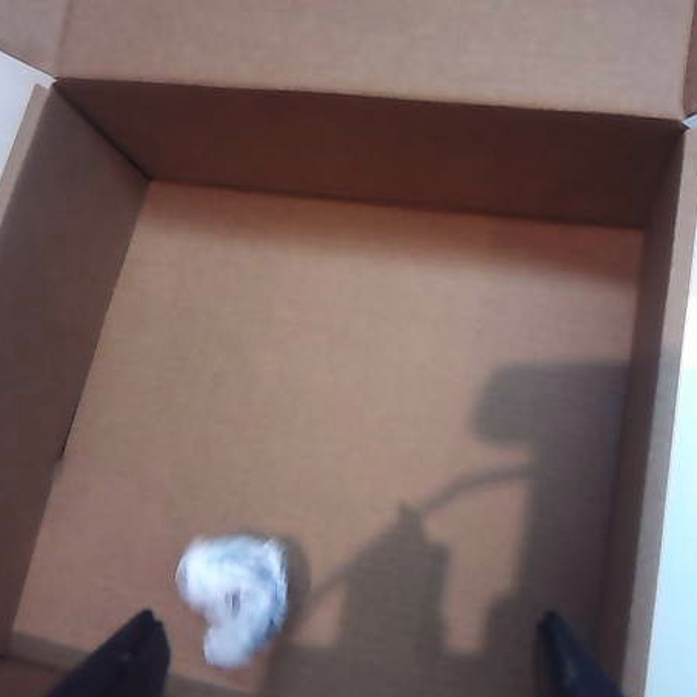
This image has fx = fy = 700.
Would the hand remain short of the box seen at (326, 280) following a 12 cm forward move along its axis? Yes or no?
yes
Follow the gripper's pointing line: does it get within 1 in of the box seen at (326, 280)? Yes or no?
no
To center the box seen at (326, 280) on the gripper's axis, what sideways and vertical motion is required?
left 2.8 cm, down 2.4 cm
